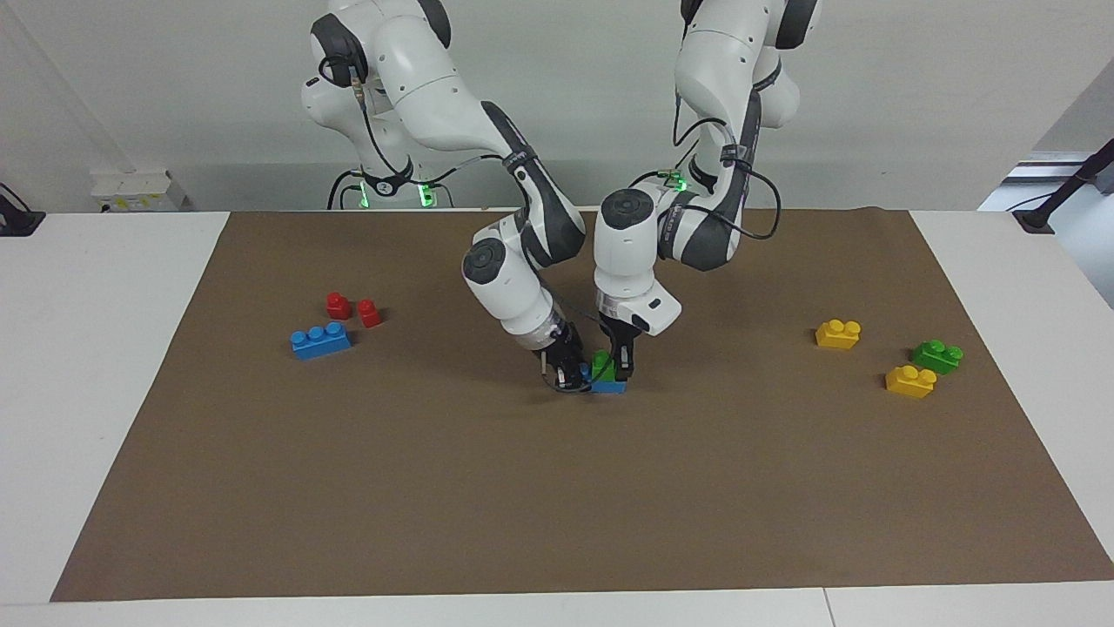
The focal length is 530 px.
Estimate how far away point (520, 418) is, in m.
0.941
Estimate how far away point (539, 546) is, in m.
0.822
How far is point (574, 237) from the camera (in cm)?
78.8
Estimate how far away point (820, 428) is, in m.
0.938
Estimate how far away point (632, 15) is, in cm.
150.6
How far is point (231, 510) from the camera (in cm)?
84.0
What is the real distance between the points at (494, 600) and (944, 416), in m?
0.842
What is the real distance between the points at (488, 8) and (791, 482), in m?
1.394
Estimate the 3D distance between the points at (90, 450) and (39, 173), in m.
1.536
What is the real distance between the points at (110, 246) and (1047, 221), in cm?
210.9
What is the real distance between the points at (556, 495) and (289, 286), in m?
0.694
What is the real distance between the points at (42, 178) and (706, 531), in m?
2.396
